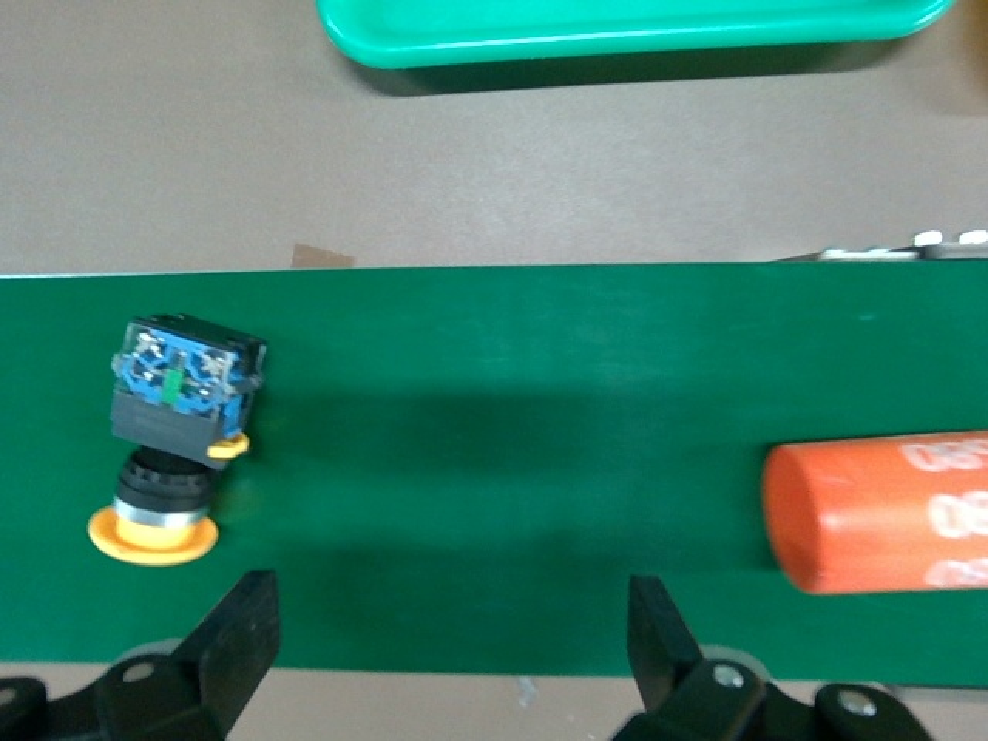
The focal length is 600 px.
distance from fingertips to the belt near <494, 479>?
Approximately 53 mm.

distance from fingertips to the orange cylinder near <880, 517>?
Approximately 125 mm.

